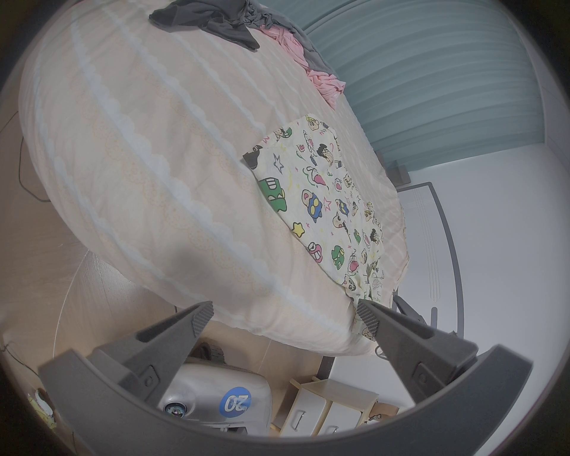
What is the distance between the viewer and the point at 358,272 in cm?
35.4

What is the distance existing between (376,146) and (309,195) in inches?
68.42

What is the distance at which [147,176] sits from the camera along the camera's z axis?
0.099 m

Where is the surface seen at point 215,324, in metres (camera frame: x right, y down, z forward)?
(-0.261, 0.368, 0.493)

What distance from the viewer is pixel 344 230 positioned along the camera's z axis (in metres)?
0.312

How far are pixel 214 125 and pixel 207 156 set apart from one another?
48mm

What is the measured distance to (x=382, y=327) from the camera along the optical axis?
0.062 metres

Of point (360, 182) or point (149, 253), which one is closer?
point (149, 253)

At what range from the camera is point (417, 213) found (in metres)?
1.057

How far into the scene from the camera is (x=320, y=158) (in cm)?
30.7

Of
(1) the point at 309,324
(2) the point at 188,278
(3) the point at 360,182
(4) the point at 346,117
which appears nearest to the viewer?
(2) the point at 188,278

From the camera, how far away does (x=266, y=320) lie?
0.185m

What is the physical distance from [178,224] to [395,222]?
0.949 m

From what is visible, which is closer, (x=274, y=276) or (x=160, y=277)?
(x=160, y=277)

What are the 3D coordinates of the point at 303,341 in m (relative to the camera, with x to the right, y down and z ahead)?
(0.037, 0.218, 0.252)

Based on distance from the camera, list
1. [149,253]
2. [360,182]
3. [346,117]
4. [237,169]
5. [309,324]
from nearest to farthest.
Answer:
[149,253] → [237,169] → [309,324] → [360,182] → [346,117]

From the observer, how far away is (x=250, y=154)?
16.1 cm

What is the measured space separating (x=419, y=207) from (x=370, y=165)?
0.739m

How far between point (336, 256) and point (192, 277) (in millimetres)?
244

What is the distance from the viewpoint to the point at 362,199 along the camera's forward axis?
0.524m

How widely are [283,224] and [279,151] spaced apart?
100 millimetres

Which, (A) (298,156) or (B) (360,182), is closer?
(A) (298,156)

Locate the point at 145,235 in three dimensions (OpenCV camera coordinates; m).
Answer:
(-0.116, 0.006, 0.102)
